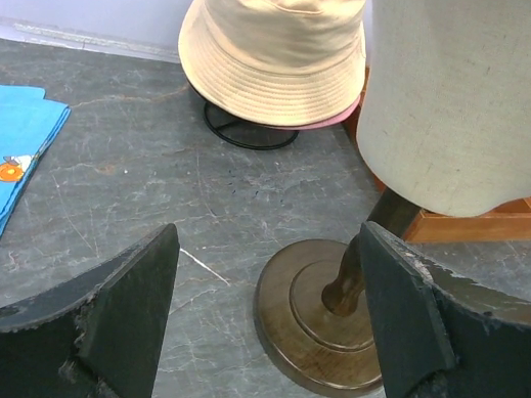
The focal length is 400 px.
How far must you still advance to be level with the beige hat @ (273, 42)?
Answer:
About 0.305 m.
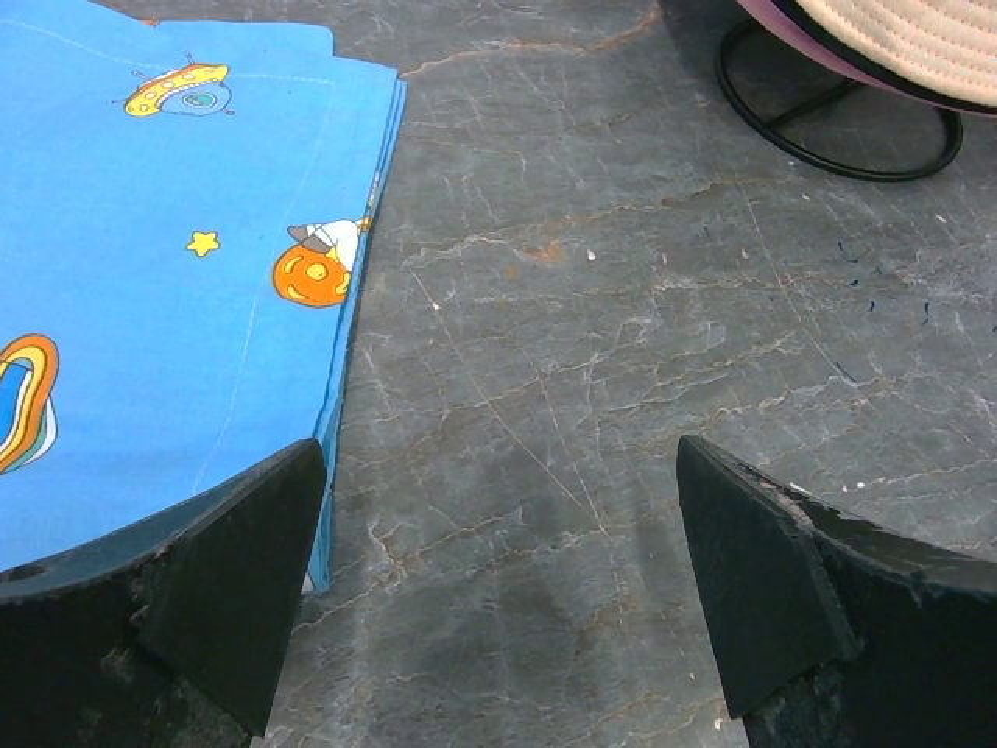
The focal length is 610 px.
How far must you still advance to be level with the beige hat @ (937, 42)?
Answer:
About 0.165 m.
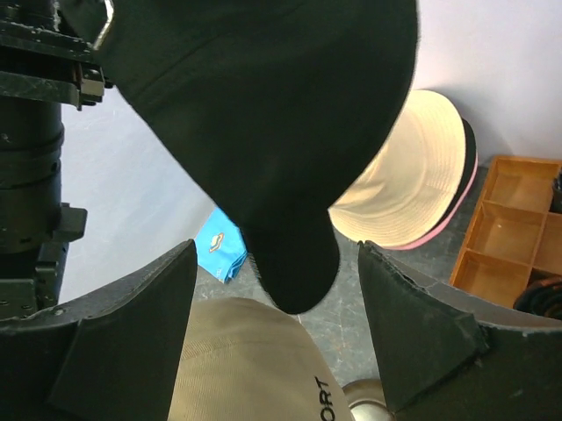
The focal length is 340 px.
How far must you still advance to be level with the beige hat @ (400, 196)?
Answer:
About 0.232 m.
